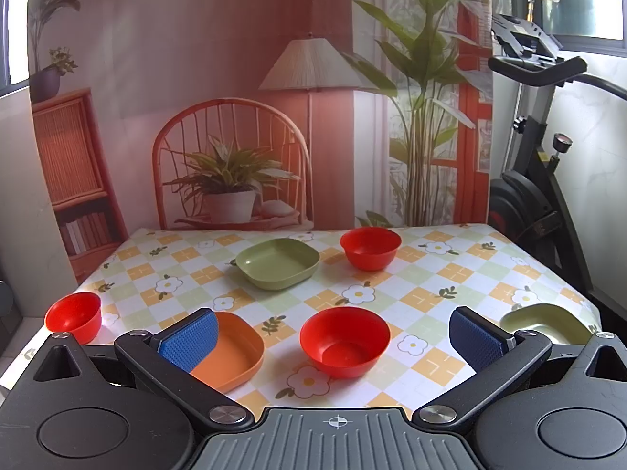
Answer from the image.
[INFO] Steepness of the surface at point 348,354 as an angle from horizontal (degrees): 6°
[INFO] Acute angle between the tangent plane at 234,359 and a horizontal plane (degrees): 3°
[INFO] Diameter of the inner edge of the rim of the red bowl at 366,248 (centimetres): 10.7 centimeters
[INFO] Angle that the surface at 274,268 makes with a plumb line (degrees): 85°
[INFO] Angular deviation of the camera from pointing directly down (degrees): 63°
